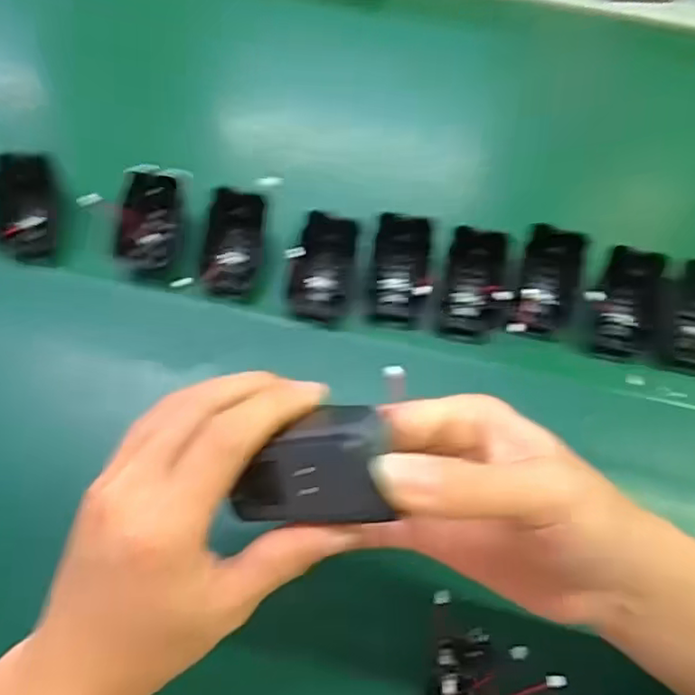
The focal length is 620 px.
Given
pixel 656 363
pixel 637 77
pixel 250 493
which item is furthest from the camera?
pixel 637 77

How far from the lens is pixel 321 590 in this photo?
383 mm

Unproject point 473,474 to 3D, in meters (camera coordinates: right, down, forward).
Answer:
(0.043, 0.043, 0.212)

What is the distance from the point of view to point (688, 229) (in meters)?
1.13

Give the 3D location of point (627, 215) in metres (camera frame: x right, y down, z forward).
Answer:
(0.553, -0.260, 1.220)

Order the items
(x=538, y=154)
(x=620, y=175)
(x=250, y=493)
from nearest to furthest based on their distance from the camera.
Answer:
(x=250, y=493), (x=620, y=175), (x=538, y=154)

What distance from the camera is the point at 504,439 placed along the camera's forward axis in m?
0.24

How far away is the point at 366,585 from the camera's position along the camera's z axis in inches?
15.01

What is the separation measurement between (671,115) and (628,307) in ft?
2.73

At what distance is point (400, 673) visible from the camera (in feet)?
1.19

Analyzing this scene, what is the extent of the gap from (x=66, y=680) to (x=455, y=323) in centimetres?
31.0

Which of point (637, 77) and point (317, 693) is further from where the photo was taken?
point (637, 77)

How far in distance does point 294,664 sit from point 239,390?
0.710 feet

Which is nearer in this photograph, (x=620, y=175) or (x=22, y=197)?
(x=22, y=197)

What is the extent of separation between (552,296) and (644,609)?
23.6 centimetres

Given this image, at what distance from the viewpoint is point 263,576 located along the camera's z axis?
8.87 inches

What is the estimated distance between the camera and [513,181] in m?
1.40

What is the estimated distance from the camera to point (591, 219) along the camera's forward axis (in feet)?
4.22

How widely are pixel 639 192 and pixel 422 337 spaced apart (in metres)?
0.94

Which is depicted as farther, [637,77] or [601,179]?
[601,179]

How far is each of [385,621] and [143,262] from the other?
0.956 feet

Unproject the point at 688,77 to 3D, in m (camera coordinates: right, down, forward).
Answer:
(0.561, -0.444, 1.018)

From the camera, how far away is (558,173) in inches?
51.70
